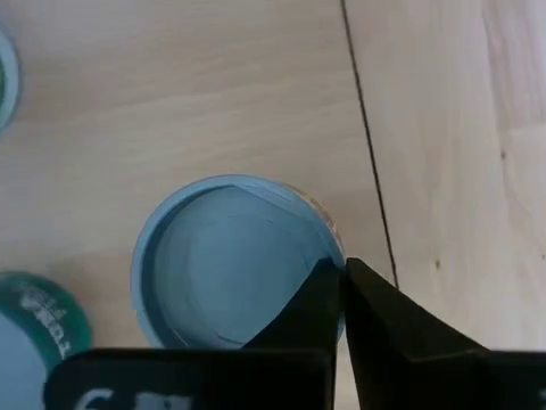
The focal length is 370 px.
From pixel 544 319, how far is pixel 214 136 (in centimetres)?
20.1

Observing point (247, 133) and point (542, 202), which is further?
point (542, 202)

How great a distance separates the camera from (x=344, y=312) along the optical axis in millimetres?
90

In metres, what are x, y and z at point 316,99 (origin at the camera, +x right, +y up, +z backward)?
(0.018, 0.042, -0.148)

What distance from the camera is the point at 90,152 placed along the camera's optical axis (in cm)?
15.1

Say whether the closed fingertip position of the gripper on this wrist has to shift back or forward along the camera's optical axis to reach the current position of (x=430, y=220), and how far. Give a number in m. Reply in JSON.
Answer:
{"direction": "forward", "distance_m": 0.048}

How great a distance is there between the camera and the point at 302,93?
0.147 metres

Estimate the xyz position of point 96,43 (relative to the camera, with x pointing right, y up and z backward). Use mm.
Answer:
(-67, 61, -146)

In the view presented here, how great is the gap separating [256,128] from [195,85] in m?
0.029

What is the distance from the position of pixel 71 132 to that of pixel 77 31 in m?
0.038

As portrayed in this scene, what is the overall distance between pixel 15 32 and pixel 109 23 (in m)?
0.034

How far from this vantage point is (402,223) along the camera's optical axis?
155 millimetres

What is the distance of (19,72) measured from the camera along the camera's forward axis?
14.7 cm

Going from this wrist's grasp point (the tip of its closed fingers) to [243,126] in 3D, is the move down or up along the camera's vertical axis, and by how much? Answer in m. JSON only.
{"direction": "up", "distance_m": 0.051}

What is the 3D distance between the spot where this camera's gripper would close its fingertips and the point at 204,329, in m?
0.046

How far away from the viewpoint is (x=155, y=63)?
146 mm

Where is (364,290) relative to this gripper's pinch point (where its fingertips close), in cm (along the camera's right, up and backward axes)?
(0.1, 0.1, 2.7)

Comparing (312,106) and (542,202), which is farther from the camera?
(542,202)

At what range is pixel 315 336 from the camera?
61mm

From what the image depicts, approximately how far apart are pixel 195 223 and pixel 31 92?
90 mm

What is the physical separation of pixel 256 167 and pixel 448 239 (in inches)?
4.30

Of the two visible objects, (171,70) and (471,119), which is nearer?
(171,70)

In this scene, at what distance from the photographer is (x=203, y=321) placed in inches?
4.66

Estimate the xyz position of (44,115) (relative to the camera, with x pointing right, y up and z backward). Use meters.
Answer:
(-0.087, 0.034, -0.149)

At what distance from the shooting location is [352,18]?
14.4 cm
